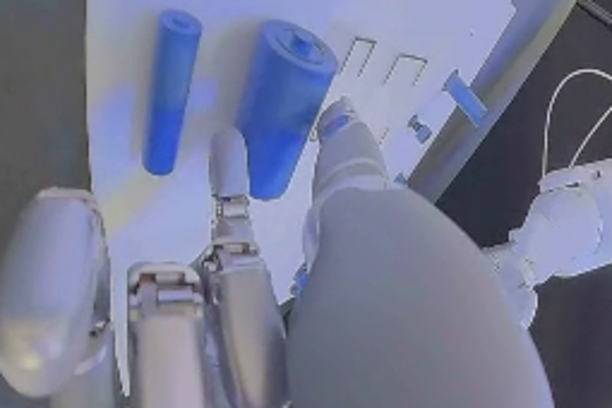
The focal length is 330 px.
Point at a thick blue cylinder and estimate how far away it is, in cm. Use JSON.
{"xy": [286, 106], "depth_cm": 11.8}
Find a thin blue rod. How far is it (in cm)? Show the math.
Pixel: (171, 90)
Edges: (159, 174), (182, 13)
Apparent size = √((182 - 159)² + (174 - 13)²) = 163 px
Physical size ≈ 4.9 cm
Depth = focal length · physical size / apparent size = 330 · 4.9 / 163 = 9.9 cm
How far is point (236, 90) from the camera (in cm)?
13.6
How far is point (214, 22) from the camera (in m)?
0.107
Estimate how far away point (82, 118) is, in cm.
10.1
